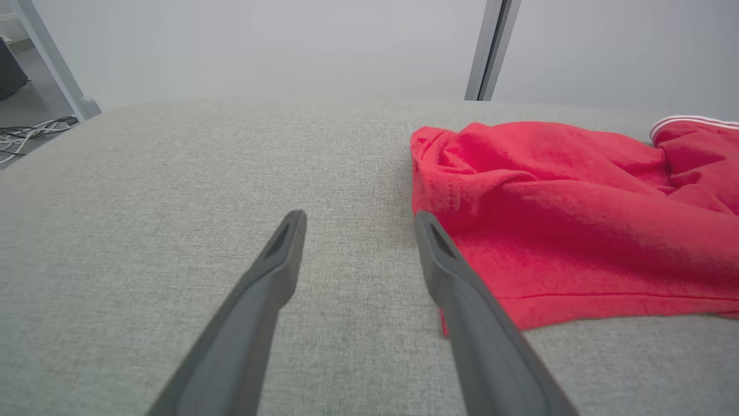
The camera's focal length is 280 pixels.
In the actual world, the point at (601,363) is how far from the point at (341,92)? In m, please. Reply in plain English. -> As the crow flies, the point at (601,363) to the point at (341,92) is 0.645 metres.
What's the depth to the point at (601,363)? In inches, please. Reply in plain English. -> The point at (601,363) lies at roughly 4.9 inches from the camera.
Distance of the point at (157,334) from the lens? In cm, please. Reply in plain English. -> The point at (157,334) sits 13.7 centimetres from the camera.
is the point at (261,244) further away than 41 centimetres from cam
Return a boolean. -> False
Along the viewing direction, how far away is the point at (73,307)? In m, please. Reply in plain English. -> Relative to the camera, the point at (73,307) sits at a depth of 0.147 metres.
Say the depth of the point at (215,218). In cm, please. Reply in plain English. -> From the viewpoint of this photo, the point at (215,218) is 19.3 centimetres away.
